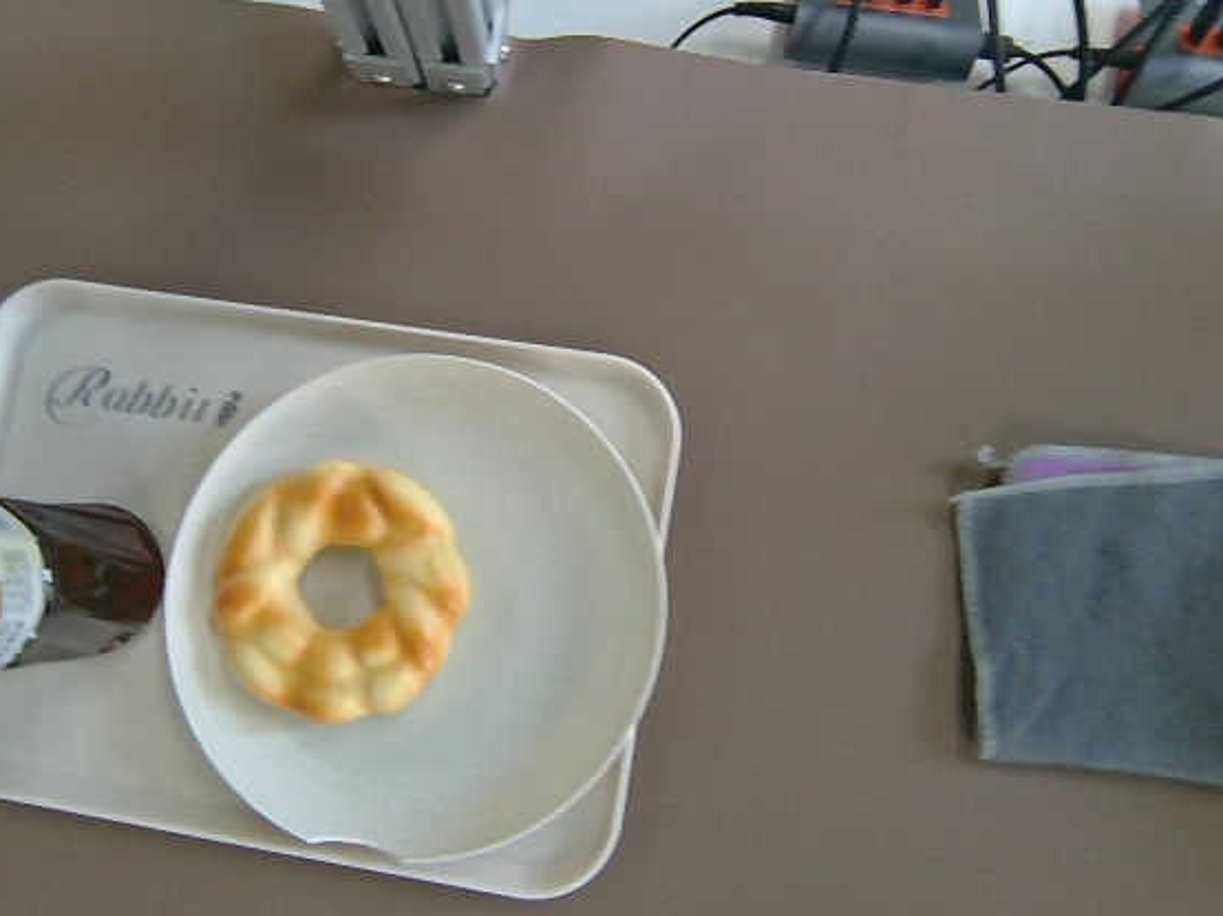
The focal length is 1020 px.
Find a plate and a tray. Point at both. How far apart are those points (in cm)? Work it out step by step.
Plate: pixel (535, 700), depth ≈ 41.6 cm
Tray: pixel (104, 385), depth ≈ 45.2 cm
Offset in the image plane ≈ 23.0 cm
Depth offset = 45.2 - 41.6 = 3.6 cm
Distance = sqrt(offset in the image plane^2 + depth offset^2) = sqrt(23.0^2 + 3.6^2) = 23.3 cm
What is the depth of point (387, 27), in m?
0.408
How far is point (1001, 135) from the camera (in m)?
0.434
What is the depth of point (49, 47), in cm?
47.3
